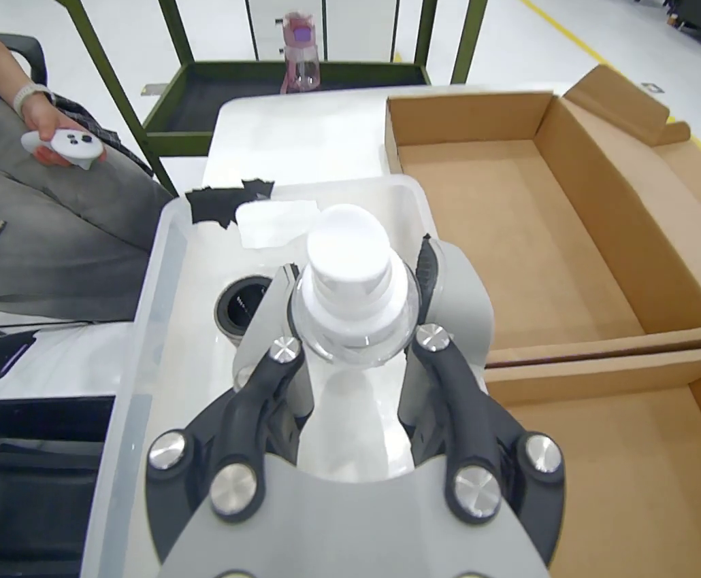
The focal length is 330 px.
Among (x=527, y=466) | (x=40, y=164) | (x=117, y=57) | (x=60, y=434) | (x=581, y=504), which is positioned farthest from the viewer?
(x=117, y=57)

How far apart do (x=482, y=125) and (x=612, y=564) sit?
45.0 centimetres

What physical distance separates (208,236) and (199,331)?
3.44 inches

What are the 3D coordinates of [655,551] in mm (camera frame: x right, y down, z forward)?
(211, 184, 200)

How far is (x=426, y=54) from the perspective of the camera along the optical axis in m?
0.811

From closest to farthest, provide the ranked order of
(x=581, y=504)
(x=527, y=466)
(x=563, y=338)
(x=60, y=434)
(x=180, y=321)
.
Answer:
(x=527, y=466)
(x=581, y=504)
(x=563, y=338)
(x=180, y=321)
(x=60, y=434)

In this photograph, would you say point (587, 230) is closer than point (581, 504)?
No

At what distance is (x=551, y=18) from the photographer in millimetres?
2163

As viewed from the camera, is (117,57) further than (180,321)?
Yes

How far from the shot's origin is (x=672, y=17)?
2.280 metres

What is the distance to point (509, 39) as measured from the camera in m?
1.946

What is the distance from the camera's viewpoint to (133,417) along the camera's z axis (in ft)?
0.606

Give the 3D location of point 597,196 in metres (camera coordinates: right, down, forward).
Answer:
(0.264, -0.098, 0.317)

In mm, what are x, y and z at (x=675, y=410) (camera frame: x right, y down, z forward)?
(269, 103, 242)

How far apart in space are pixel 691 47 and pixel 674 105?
131.9cm

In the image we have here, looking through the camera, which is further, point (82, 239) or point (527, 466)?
point (82, 239)

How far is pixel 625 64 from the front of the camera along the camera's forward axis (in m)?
1.778

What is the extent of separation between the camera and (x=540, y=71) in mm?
1712

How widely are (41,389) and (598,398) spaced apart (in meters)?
0.744

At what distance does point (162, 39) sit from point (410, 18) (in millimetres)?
1721

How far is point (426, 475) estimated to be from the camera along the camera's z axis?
63 millimetres

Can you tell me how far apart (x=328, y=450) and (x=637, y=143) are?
54.3cm

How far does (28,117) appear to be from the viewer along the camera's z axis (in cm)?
49.7
